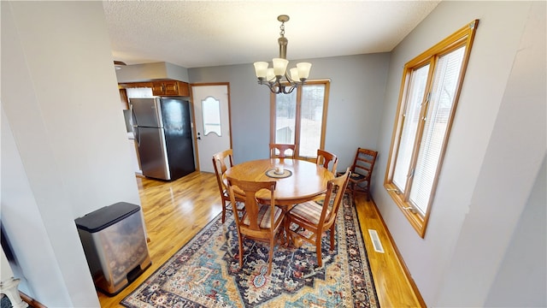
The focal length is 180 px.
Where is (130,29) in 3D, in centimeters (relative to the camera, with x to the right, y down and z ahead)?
(-157, -137, 202)

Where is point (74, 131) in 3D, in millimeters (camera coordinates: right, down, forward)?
(-1416, -161, 1310)

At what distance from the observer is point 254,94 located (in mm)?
3553

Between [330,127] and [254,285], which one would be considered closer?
[254,285]

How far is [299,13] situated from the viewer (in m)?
1.71

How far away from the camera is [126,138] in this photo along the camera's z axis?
1594 millimetres

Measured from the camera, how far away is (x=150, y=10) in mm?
1645

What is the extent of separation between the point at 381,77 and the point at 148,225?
3.93 meters

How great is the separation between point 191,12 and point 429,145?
8.01 feet

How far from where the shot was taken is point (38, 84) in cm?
112

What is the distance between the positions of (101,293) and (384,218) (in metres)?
2.96

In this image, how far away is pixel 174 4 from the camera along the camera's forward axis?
1.55m

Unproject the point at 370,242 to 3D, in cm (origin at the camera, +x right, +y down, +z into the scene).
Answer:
(108, 99, 205)

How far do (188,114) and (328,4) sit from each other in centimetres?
347

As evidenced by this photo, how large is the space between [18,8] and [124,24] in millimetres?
1046

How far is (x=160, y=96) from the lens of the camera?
3.83 metres

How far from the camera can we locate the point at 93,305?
4.24 feet

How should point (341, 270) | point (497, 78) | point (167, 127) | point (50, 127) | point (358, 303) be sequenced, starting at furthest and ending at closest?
point (167, 127)
point (341, 270)
point (358, 303)
point (50, 127)
point (497, 78)

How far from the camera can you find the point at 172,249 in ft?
6.41

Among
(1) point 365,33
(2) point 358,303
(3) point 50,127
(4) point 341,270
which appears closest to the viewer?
(3) point 50,127

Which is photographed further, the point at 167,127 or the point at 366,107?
the point at 167,127

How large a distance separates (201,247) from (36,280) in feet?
3.65

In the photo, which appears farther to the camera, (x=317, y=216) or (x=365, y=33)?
(x=365, y=33)
